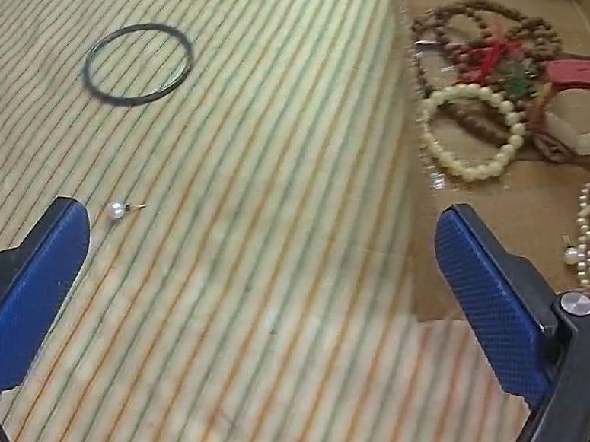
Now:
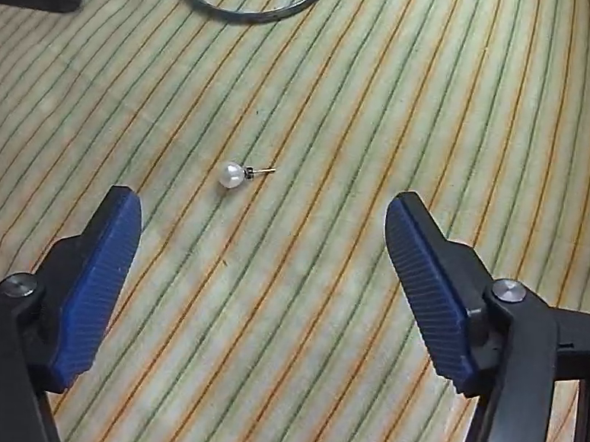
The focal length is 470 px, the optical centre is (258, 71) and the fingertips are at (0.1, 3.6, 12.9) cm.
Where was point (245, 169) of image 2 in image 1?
[125, 206]
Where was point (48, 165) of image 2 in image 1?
out of view
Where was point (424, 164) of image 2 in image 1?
[248, 198]
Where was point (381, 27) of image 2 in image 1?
[223, 102]
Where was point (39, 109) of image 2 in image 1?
out of view
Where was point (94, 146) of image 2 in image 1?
[27, 194]
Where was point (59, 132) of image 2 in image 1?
[3, 186]
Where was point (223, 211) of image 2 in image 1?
[112, 235]
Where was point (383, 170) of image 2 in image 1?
[218, 203]
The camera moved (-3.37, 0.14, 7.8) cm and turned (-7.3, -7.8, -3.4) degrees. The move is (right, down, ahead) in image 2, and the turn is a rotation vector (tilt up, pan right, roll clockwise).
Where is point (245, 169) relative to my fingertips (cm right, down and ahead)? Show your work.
In image 1: (125, 206)
Lens distortion: too large to triangulate
Depth by eye ≈ 15.7 cm
Right of the camera = (x − centre x) × depth ÷ focal length = (245 − 258) × 15.7 ÷ 470 = -0.4 cm
Down from the camera = (y − centre y) × depth ÷ focal length = (169 − 71) × 15.7 ÷ 470 = 3.3 cm
From the fingertips = (right, down, depth) − fingertips = (-0.4, 3.3, 15.7) − (0.1, 3.6, 12.9) = (-0.5, -0.3, 2.8) cm
Would the fingertips close on that exact spot? no
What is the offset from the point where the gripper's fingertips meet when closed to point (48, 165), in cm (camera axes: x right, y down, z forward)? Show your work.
In image 1: out of view, so can't triangulate
Depth by eye ≈ 16.8 cm
Right of the camera ≈ -8.2 cm
Down from the camera ≈ 3.7 cm
From the fingertips = (right, down, depth) − fingertips = (-8.2, 3.7, 16.8) − (0.1, 3.6, 12.9) = (-8.3, 0.1, 3.9) cm
Would the fingertips close on that exact spot? no
